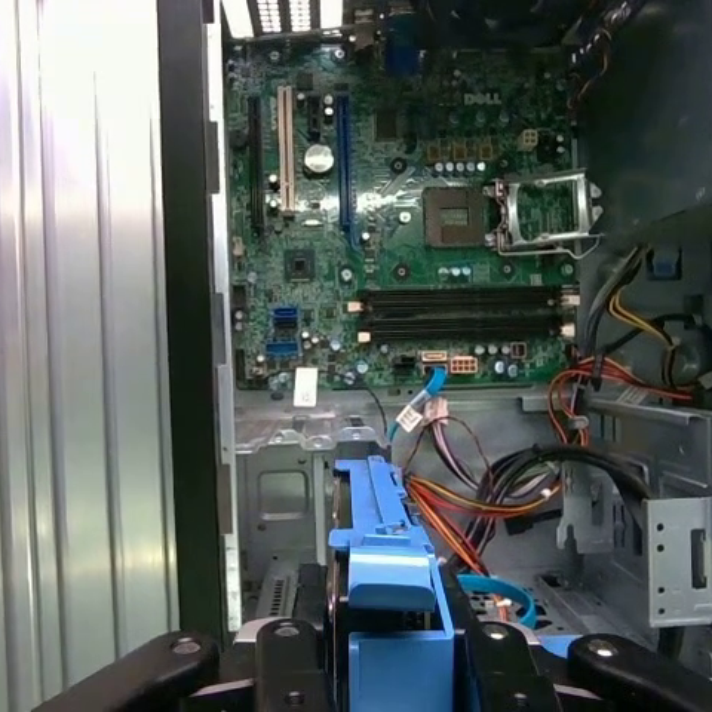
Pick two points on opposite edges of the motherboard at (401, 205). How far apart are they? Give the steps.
Actual span ≈ 23.2 cm
Opposite edges: (398, 48), (405, 384)
Apparent span = √((405 − 398)² + (384 − 48)²) = 336 px
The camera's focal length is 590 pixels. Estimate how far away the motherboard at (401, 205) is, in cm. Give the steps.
Depth = focal length × actual span ÷ apparent span = 590 × 23.2 ÷ 336 = 40.7 cm
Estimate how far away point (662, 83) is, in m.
0.318
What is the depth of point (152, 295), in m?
0.424
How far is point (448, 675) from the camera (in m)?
0.111
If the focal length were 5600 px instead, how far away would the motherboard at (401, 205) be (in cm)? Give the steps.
Depth = focal length × actual span ÷ apparent span = 5600 × 23.2 ÷ 336 = 386.7 cm
